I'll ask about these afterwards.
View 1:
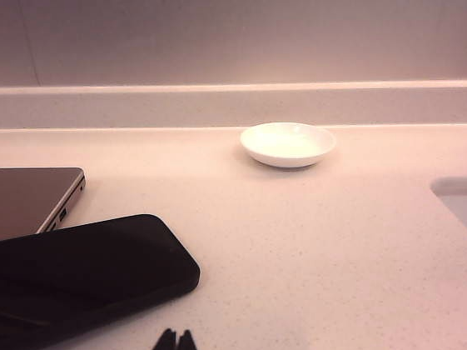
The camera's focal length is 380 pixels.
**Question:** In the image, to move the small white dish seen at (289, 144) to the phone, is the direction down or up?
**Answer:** down

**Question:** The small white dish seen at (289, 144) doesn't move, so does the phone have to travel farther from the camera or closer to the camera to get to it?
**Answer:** farther

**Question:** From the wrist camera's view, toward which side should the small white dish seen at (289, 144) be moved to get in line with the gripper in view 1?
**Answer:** left

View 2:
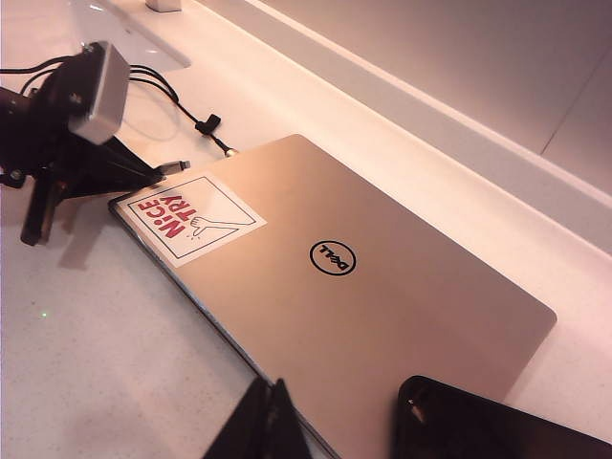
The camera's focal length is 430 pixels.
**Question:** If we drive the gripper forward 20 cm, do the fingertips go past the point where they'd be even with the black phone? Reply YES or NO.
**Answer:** YES

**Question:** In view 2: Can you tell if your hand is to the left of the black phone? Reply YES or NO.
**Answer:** YES

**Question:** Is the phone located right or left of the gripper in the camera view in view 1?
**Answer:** left

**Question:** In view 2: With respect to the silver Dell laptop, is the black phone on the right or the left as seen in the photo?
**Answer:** right

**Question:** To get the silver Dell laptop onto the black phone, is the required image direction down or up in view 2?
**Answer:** down

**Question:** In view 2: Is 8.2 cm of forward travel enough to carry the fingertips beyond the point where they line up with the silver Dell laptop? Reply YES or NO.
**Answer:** NO

